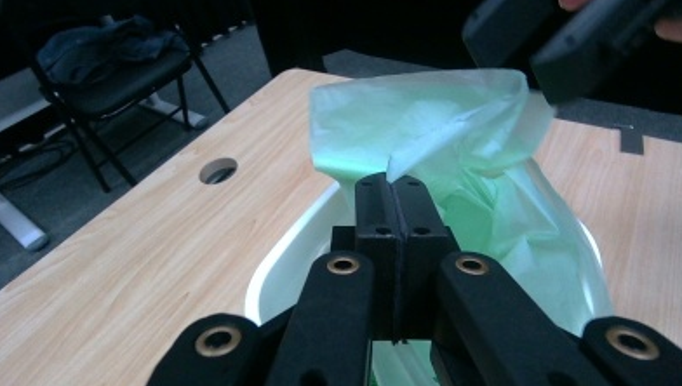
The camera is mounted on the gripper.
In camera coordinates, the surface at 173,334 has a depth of 13.0 inches.
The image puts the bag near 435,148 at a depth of 5.2 inches.
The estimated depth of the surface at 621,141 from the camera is 15.9 inches.
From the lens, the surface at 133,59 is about 45.4 inches away.
